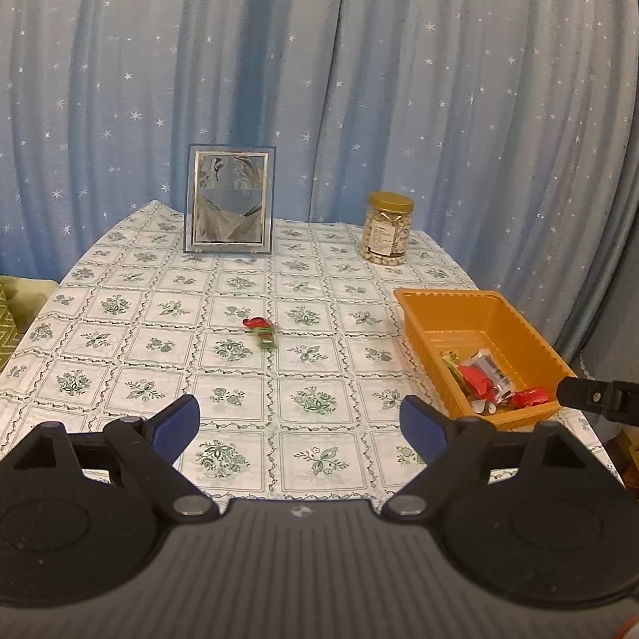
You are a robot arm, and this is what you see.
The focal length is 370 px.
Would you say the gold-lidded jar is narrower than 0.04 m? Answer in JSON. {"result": false}
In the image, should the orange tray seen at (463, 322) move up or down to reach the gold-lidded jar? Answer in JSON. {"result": "up"}
